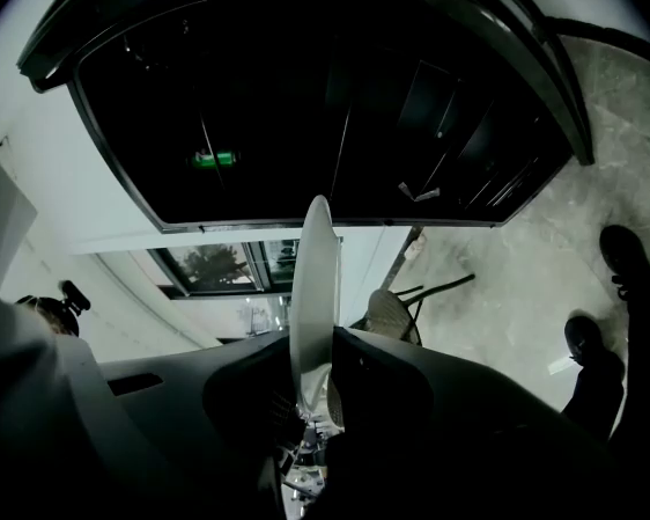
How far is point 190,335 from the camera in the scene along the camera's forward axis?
2.13m

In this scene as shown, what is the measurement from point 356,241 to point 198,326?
2.31 metres

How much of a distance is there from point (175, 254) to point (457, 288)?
189.1 centimetres

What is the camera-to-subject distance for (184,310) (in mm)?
1623

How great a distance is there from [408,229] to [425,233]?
10.7 cm

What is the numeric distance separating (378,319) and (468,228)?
0.56 m

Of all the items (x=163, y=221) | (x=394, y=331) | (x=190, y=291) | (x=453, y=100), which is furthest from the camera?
(x=190, y=291)

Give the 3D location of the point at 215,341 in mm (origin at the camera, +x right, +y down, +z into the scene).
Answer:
(-1708, 1314, 2402)

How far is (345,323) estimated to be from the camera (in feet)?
5.91

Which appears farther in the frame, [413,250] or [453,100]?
[413,250]

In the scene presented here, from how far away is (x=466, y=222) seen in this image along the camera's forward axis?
1.322 feet

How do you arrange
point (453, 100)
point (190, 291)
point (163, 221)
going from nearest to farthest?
point (163, 221), point (453, 100), point (190, 291)

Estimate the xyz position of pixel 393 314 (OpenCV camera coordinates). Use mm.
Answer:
(258, 207, 630)

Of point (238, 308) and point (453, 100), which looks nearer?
point (453, 100)

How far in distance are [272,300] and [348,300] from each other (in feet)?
2.62

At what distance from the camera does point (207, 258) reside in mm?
1249

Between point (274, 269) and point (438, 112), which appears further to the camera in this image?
point (274, 269)

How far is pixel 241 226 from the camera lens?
0.31 m

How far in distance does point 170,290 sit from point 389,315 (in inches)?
76.27

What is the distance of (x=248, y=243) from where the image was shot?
1166 mm

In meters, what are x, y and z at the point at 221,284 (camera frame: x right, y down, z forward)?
(-0.956, 0.240, 1.484)

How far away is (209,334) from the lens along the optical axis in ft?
7.17

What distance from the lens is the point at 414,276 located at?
41.05 inches
